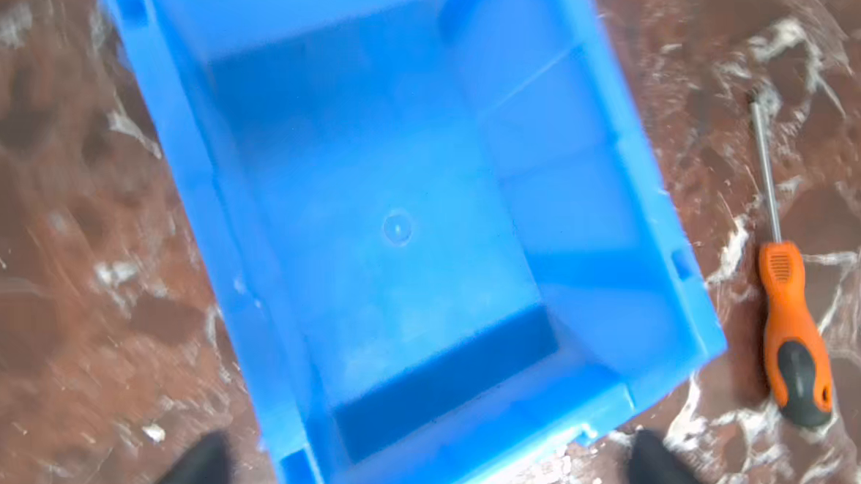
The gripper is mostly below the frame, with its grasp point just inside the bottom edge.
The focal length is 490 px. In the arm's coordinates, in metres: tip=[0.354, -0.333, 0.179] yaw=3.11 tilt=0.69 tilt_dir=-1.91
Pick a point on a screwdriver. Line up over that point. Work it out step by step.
Screwdriver: at (793, 346)
Where the gripper would land: (344, 349)
Error right in the picture ≈ 0.259 m
Error up in the picture ≈ -0.005 m
Picture right, in the arm's axes = (cos(yaw), sin(yaw)) = (cos(3.11), sin(3.11)) = (-1.000, 0.032)
Picture up, in the arm's axes = (-sin(yaw), cos(yaw)) = (-0.032, -1.000)
Move = error right · picture right + error up · picture up = 0.259 · (-1.000, 0.032) + (-0.005) · (-0.032, -1.000) = (-0.259, 0.013) m
Goal = tip + move = (0.354, -0.333) + (-0.259, 0.013) = (0.095, -0.320) m
Distance to move = √((-0.259)² + 0.013²) = 0.259 m
Lined up already (within 0.02 m)? 0.259 ≥ 0.02, so no
